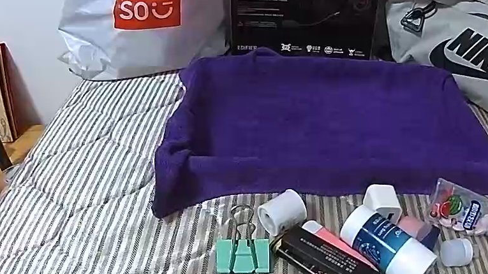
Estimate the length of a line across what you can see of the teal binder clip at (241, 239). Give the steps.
Real size ~ 3.8 cm
Endpoints: (217, 240), (266, 238)
Size in the image = sqrt((266 - 217)**2 + (240 - 238)**2) = 49 px
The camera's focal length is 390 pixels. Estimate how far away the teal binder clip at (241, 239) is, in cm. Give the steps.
Depth = focal length * real size / size in the image = 390 * 3.8 / 49 = 30.2 cm
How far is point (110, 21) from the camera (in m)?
0.441
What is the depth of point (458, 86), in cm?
47.0
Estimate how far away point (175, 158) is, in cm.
32.7
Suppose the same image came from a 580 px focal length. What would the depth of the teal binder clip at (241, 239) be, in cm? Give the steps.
Depth = focal length * real size / size in the image = 580 * 3.8 / 49 = 45.0 cm
